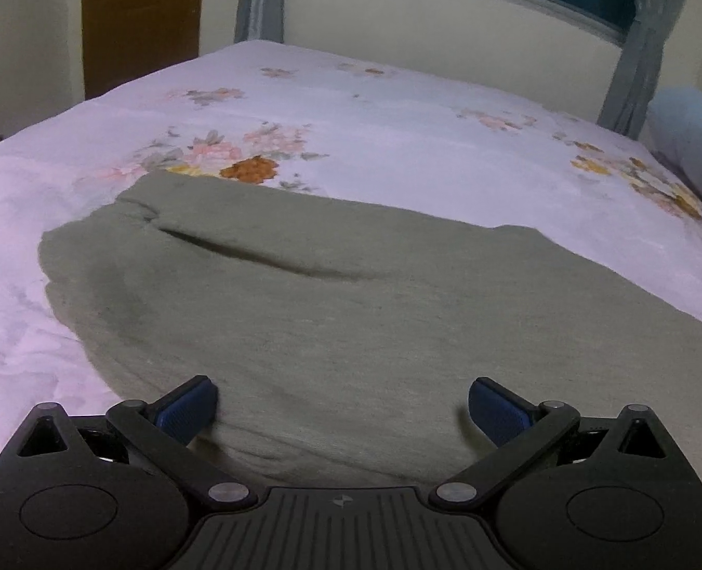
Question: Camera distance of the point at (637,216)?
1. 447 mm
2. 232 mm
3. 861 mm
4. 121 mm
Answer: 1

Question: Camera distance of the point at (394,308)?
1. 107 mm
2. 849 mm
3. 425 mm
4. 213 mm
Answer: 4

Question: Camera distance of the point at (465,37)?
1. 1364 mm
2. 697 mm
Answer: 1

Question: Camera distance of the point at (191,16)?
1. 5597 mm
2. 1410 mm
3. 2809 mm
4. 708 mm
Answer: 2

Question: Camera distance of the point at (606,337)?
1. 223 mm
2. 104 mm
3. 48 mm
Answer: 1

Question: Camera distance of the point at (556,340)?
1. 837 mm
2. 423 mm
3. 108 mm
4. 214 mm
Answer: 4

